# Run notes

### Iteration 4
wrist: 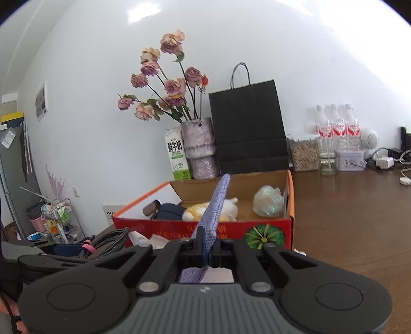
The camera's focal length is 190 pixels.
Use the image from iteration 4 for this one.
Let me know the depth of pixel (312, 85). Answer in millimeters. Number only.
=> 574

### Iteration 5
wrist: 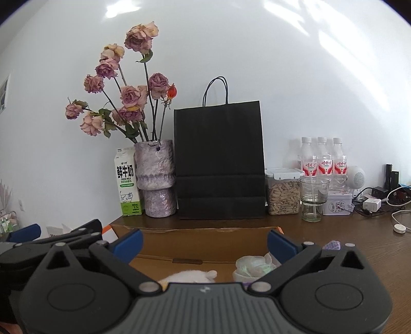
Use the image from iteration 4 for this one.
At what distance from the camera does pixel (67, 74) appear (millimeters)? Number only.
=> 1022
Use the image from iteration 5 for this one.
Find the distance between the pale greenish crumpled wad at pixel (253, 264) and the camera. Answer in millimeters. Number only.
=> 229

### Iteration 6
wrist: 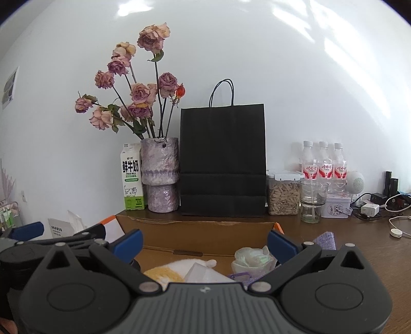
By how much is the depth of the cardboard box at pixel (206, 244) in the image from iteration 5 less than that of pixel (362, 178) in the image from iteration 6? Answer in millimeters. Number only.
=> 171
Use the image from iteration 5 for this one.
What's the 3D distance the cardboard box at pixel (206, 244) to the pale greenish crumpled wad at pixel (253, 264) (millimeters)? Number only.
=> 117

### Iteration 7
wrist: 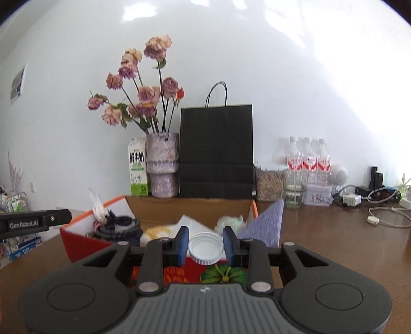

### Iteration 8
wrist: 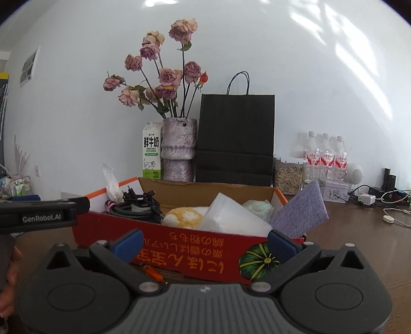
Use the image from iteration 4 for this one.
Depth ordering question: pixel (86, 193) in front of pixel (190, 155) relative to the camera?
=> No.
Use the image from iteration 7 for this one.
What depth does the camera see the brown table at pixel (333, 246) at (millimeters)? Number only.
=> 312
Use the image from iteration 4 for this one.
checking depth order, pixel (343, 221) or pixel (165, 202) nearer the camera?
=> pixel (343, 221)
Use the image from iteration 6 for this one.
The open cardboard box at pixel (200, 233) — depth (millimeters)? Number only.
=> 346
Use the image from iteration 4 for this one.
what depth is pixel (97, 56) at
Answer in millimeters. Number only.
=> 875
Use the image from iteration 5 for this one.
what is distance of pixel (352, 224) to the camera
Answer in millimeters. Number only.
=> 390
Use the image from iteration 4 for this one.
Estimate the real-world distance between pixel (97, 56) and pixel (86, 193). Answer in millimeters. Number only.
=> 1031
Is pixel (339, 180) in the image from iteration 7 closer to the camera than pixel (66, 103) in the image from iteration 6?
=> Yes.
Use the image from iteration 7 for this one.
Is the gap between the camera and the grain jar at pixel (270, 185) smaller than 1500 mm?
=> Yes.
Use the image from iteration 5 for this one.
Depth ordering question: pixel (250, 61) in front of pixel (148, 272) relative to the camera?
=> No.
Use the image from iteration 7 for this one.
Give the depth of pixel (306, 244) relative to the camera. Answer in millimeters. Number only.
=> 340
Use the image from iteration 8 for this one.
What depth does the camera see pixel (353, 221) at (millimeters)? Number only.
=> 376
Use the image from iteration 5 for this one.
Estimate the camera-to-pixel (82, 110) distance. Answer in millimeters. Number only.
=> 509
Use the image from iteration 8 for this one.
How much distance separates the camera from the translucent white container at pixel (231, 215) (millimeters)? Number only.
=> 206
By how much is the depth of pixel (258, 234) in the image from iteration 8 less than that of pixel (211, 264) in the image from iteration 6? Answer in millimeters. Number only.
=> 46
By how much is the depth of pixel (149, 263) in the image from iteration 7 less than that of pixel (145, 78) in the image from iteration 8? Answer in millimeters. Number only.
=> 641
